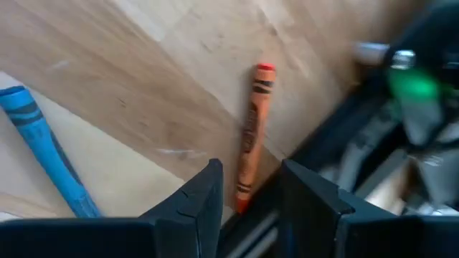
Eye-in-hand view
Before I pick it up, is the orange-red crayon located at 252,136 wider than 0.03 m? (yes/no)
no
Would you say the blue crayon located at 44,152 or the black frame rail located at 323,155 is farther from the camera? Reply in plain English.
Of the blue crayon located at 44,152 and the black frame rail located at 323,155, the one sitting further away is the black frame rail.
